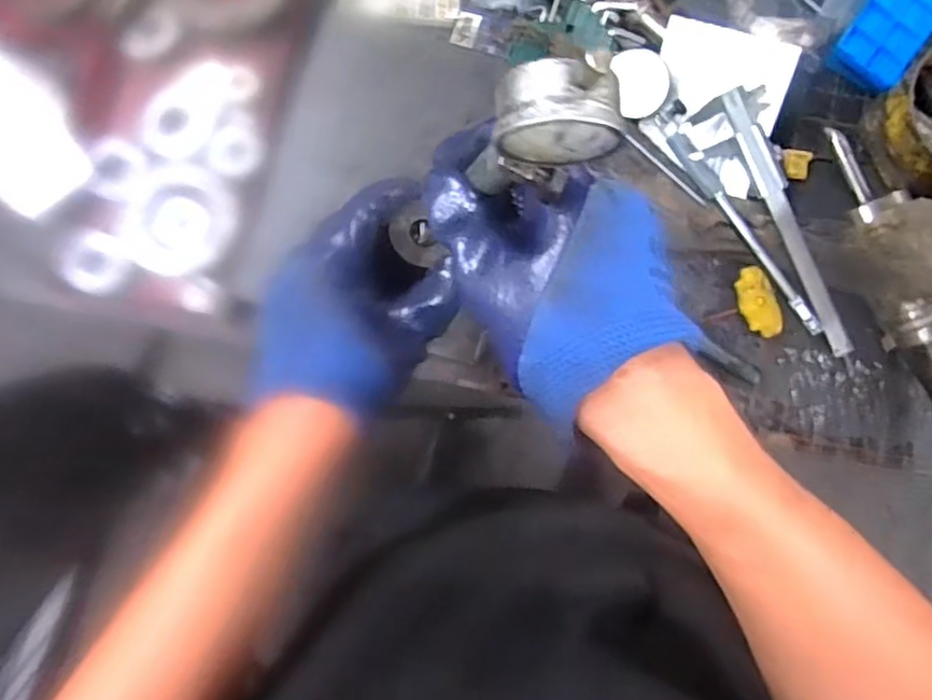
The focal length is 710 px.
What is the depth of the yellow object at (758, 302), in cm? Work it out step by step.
Endpoints: (742, 267), (771, 338)
Actual span ~ 6.2 cm
Span in pixels = sqrt((771 - 742)**2 + (338 - 267)**2) = 77 px
Distance = focal length * actual span / span in pixels = 710 * 6.2 / 77 = 57.2 cm
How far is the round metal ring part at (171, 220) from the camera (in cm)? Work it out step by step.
Endpoints: (121, 220), (239, 220)
Actual span ~ 9.8 cm
Span in pixels = 239 - 121 = 118 px
Distance = focal length * actual span / span in pixels = 710 * 9.8 / 118 = 59.0 cm
